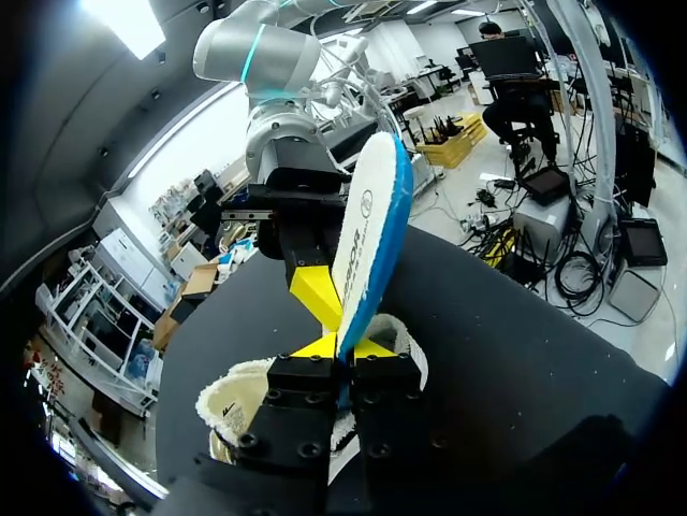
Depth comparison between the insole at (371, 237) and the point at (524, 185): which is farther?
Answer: The point at (524, 185)
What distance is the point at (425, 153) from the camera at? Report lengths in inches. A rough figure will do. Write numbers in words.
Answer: Seventy-six inches
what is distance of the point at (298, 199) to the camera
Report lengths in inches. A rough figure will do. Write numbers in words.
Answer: Six inches
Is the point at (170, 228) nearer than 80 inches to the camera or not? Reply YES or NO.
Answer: NO
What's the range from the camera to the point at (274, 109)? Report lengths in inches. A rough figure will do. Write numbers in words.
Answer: Nine inches
